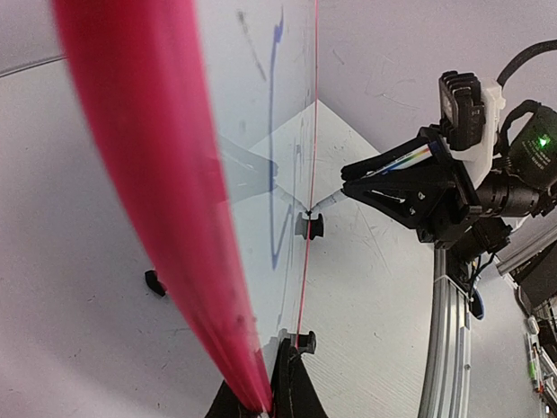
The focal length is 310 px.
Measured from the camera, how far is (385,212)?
0.255 meters

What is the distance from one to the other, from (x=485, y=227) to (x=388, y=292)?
11.01 inches

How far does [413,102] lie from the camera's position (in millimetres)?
662

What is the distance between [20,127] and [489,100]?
17.53 inches

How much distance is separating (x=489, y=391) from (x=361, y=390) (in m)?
0.353

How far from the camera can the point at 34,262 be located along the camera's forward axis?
199 mm

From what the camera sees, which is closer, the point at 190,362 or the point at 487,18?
the point at 190,362

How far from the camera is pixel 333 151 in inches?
22.87

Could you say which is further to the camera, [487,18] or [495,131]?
[487,18]

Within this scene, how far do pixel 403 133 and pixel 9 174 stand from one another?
0.786 m

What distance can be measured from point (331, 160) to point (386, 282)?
0.244 metres

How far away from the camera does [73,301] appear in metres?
0.203

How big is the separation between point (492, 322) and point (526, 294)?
438 mm

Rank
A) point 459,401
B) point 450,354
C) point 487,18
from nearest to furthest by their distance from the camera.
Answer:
point 459,401 → point 450,354 → point 487,18

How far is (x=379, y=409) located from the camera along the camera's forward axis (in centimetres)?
28.6

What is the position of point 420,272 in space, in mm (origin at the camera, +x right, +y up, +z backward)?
(252, -113, -495)

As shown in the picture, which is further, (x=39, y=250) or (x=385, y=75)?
(x=385, y=75)

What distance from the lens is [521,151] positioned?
7.97 inches

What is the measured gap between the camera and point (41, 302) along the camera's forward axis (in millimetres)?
186

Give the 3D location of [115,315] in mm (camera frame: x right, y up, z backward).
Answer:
(-134, -89, -218)

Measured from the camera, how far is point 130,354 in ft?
0.675

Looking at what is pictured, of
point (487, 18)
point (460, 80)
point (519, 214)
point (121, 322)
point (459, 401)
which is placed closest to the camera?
point (460, 80)

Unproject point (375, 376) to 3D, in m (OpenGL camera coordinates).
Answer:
(0.115, -0.197, -0.312)
